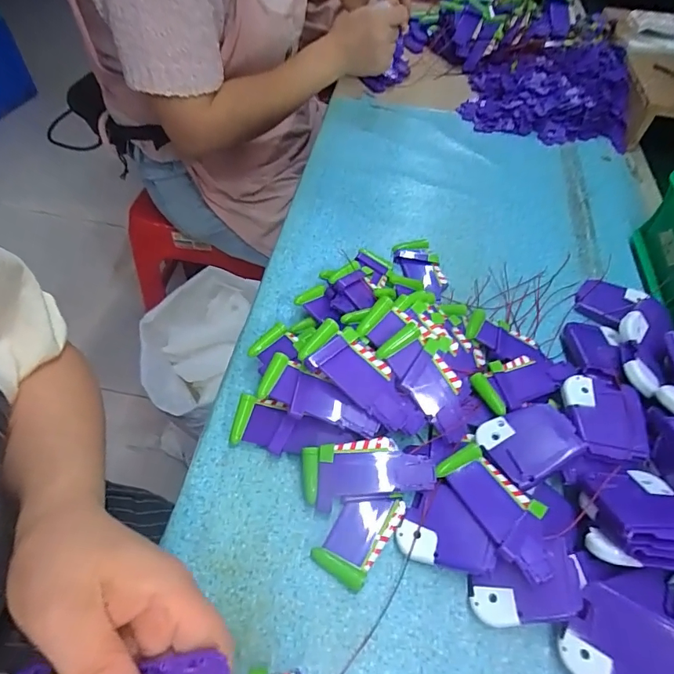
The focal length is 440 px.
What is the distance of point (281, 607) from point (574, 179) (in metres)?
0.559

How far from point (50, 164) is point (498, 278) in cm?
168.9

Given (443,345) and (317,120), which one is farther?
(317,120)

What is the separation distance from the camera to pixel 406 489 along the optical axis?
12.00 inches

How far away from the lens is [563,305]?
42.8 cm

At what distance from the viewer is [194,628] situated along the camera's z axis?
0.194 meters

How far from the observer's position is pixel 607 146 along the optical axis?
58.7 cm

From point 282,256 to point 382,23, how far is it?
0.369 m

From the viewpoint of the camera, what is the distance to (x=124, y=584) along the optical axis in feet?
0.634

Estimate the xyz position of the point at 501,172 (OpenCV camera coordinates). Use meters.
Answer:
(0.204, -0.205, 0.549)

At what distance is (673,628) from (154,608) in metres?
0.263

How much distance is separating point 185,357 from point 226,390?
50.0 centimetres

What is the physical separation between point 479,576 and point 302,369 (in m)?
0.179

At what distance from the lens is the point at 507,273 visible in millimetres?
447

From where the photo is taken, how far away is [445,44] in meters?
0.686

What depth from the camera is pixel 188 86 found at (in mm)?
532

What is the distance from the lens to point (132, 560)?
0.199 meters

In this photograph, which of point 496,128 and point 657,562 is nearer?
point 657,562

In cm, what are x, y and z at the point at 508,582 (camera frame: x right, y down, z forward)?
(10.5, 15.1, 27.1)

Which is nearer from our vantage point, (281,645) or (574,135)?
(281,645)

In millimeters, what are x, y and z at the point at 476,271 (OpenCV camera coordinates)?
(140, -66, 443)

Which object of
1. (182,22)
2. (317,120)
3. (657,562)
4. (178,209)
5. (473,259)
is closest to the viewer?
(657,562)

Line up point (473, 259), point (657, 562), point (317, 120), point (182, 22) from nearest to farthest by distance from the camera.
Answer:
point (657, 562) < point (473, 259) < point (182, 22) < point (317, 120)
